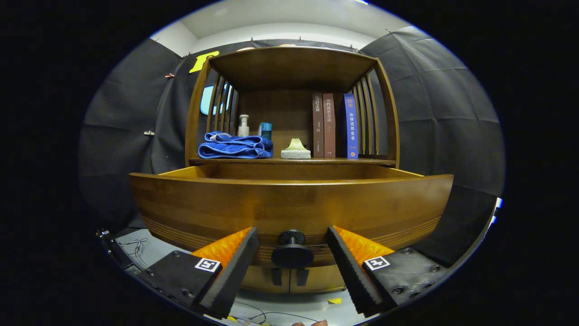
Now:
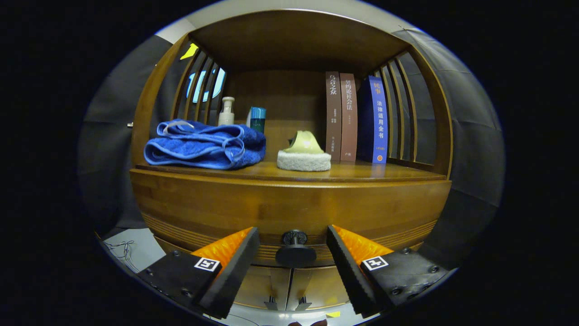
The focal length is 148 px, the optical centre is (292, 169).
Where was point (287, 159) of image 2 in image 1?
[286, 153]
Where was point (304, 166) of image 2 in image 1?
[294, 156]
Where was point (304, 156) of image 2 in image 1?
[295, 151]
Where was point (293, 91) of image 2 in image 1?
[291, 108]
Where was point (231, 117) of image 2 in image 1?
[247, 129]
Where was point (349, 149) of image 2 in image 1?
[330, 149]
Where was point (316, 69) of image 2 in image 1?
[306, 88]
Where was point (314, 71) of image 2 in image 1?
[304, 90]
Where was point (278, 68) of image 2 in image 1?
[278, 89]
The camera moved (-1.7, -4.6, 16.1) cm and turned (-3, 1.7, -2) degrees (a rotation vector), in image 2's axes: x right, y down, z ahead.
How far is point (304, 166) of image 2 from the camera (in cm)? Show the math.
Match in image 1: (294, 156)
Lens distortion: small
Corrected for the turn = (294, 156) rotated by (3, -1.7, 2) degrees = (290, 148)
Shift in y = 148 - 166 = -18 px
Pixels from centre = 148 - 169 = -21 px
Depth = (focal length * move down - pixels from centre * move ahead) / shift = (148 * (-4.6) - (-21) * 16.1) / (-18) = (-680.8 - (-338.1)) / (-18) = -342.7 / (-18) = 19.0 cm
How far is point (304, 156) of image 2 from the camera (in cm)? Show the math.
Match in image 1: (295, 151)
Lens distortion: small
Corrected for the turn = (295, 151) rotated by (3, -1.7, 2) degrees = (291, 143)
Shift in x = 291 - 304 = -13 px
Pixels from centre = 291 - 292 = -1 px
Depth = (focal length * move right - pixels from centre * move ahead) / shift = (148 * (-1.7) - (-1) * 16.1) / (-13) = (-251.6 - (-16.1)) / (-13) = -235.5 / (-13) = 18.1 cm
